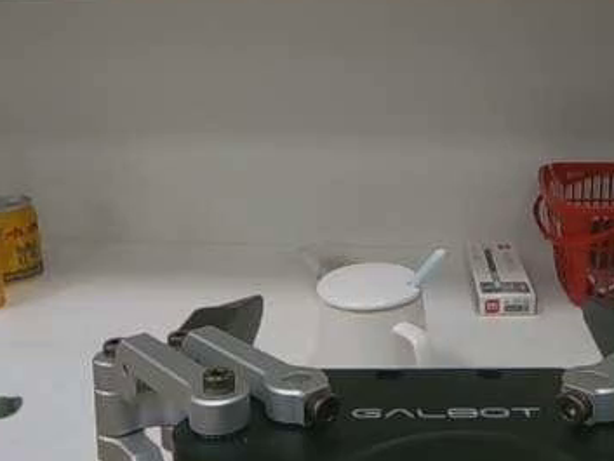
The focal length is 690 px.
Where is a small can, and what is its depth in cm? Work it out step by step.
Pixel: (16, 220)
Endpoints: (14, 197), (21, 279)
Apparent size = sqrt((21 - 14)^2 + (279 - 197)^2) = 82 px
Real size ≈ 9.4 cm
Depth = focal length * real size / apparent size = 690 * 9.4 / 82 = 79.1 cm
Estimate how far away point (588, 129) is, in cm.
82.6
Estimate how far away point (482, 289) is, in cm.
70.4
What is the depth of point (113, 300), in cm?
74.5
